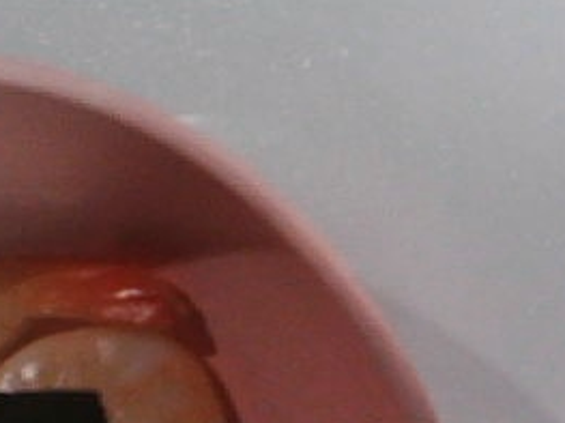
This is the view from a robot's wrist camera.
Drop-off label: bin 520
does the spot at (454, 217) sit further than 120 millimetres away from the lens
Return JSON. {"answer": true}
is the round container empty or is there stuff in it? Has stuff in it
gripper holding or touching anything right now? Can't tell from this view
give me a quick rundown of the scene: A pink, round-rimmed container, probably a bowl, sits on a pale grey surface and is cut off by the left and bottom edges. Inside it are a shiny orange-red item and a glossy beige rounded one. A black shape covers part of the beige item at the bottom left.
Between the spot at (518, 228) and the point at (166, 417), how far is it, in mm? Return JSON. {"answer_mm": 63}
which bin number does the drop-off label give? The drop-off label says bin 520.
